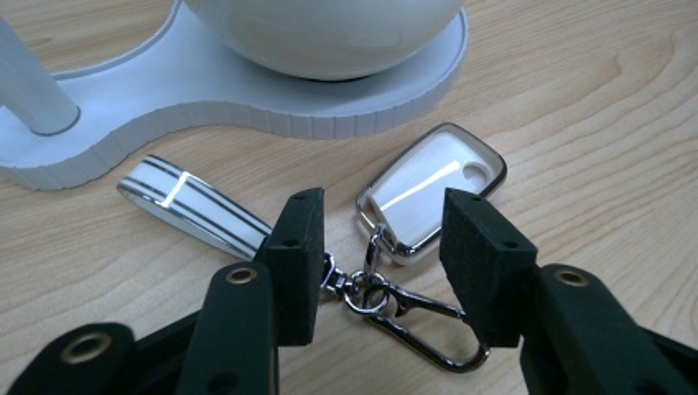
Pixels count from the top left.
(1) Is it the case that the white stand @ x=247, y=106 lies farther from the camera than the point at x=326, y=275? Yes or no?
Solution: Yes.
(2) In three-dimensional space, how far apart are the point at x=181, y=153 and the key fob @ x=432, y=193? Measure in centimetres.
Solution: Approximately 11.5 cm.
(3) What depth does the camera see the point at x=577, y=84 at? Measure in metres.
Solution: Approximately 0.206 m.
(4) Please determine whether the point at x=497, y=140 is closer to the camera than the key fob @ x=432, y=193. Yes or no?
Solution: No.
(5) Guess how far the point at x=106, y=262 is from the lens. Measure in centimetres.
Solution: Approximately 13.9 cm.
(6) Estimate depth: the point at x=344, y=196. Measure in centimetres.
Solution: Approximately 16.0 cm.
